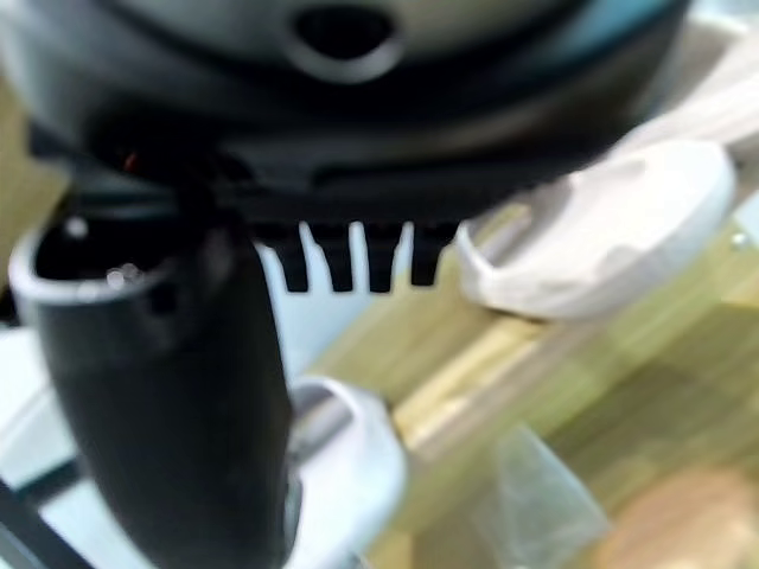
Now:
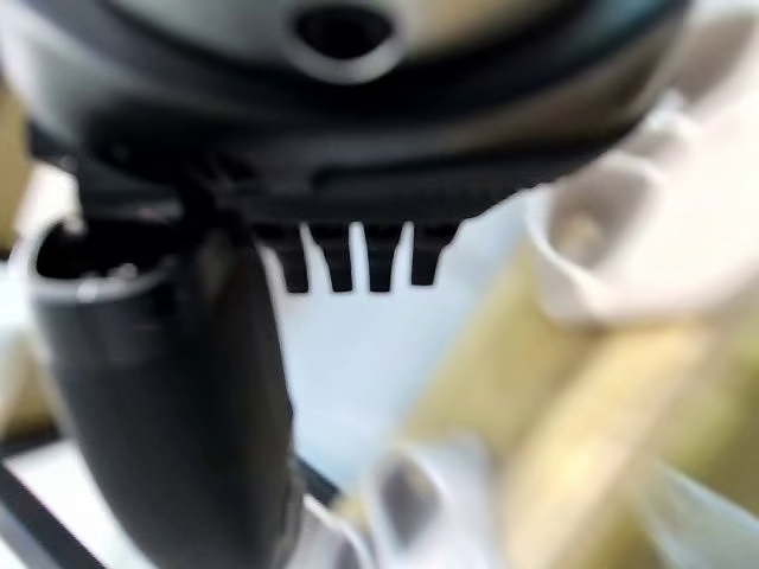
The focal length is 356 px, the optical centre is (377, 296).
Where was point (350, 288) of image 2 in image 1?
on the gripper
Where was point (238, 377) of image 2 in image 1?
on the gripper
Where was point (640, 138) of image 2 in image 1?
hidden
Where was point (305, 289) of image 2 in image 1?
on the gripper
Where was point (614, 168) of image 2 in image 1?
hidden
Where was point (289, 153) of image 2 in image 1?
on the gripper
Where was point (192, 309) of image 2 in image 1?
on the gripper
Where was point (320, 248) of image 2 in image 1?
on the gripper
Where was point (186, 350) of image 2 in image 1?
on the gripper
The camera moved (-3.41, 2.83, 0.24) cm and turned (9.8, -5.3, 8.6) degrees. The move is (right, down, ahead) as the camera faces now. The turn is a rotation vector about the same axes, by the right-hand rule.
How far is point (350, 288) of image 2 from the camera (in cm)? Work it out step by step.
Same point in image 1: it moves with the camera, so can't triangulate
Depth by eye ≈ 12.5 cm
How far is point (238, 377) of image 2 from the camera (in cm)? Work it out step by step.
Same point in image 1: it moves with the camera, so can't triangulate
Depth by eye ≈ 5.9 cm
